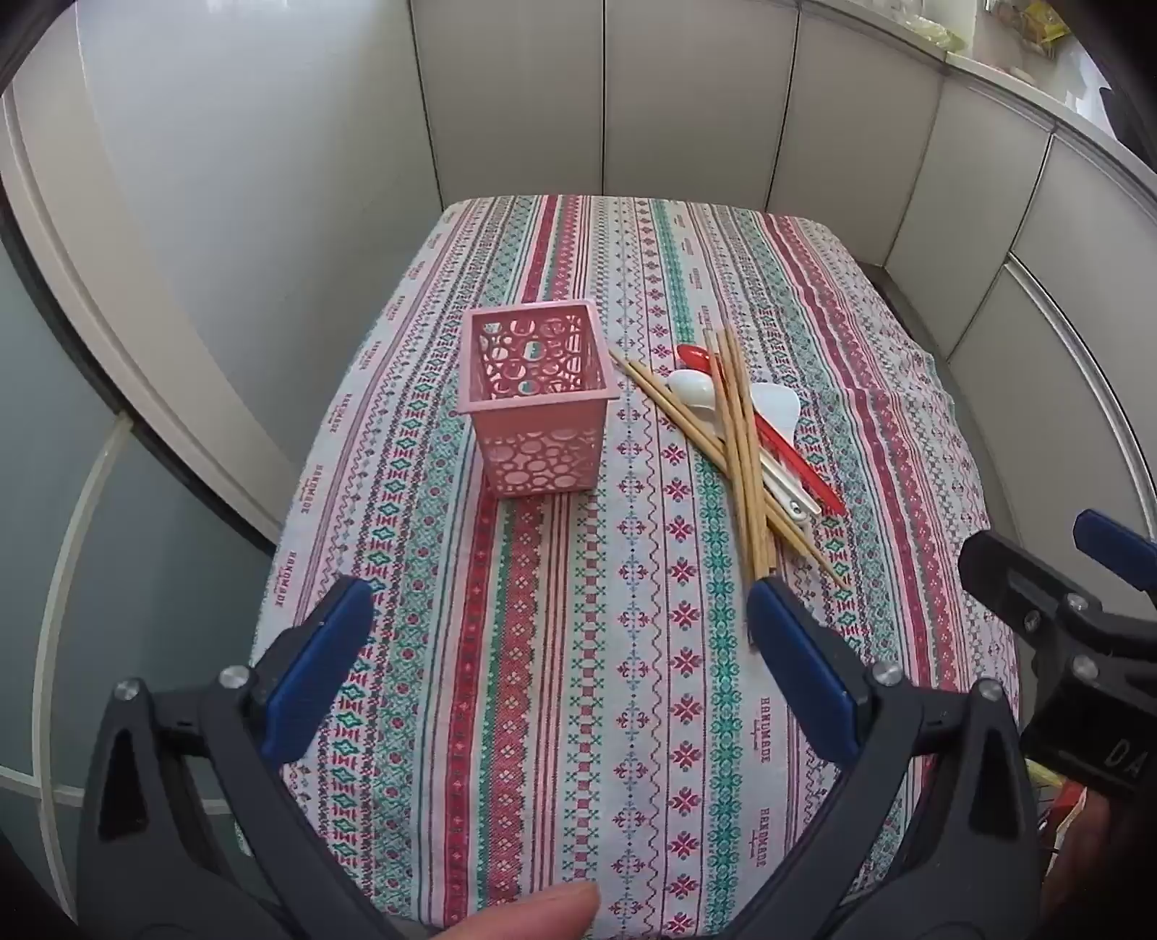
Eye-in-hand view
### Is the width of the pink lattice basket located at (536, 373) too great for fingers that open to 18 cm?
No.

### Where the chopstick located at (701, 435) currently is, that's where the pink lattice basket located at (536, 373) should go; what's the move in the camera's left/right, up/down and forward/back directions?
Right: 11.7 cm; down: 3.8 cm; forward: 2.5 cm.

